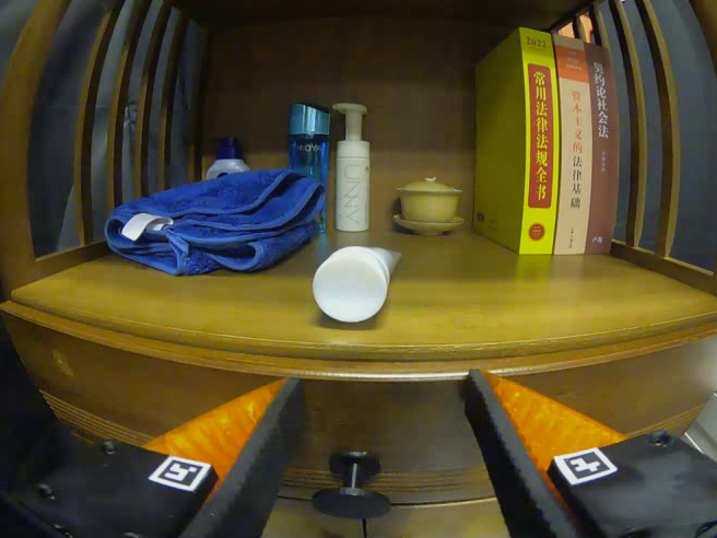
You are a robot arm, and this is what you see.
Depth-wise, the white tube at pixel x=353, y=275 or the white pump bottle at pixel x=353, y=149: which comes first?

The white tube

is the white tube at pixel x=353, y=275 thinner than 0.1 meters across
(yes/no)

Yes

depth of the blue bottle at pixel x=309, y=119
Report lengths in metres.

Approx. 0.460 meters

